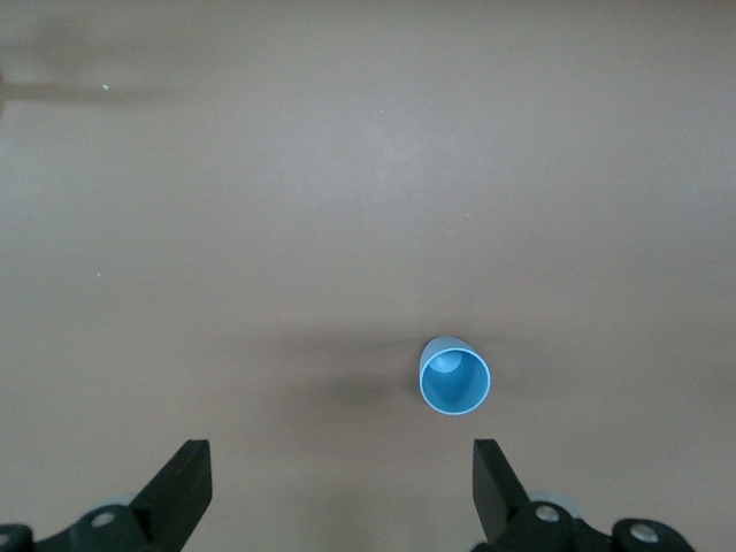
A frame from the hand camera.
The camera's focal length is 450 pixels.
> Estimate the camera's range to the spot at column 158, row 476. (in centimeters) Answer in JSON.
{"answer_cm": 12.5}
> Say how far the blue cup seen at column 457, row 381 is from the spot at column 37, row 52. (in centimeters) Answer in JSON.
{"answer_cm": 67.4}
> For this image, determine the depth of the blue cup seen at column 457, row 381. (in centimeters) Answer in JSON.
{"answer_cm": 57.0}
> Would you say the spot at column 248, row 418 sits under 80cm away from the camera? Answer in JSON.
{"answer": true}
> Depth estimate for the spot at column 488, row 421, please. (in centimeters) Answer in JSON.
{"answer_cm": 60.6}
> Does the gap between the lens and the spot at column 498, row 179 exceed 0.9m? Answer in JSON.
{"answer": false}
